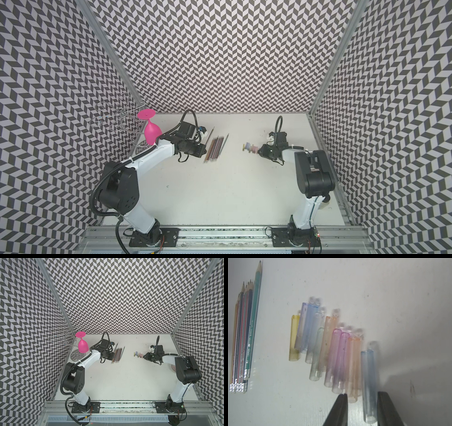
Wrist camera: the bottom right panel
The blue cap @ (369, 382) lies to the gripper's right.
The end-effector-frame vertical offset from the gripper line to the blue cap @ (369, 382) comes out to 0.3 in up.
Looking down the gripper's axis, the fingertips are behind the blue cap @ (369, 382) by 0.4 in.
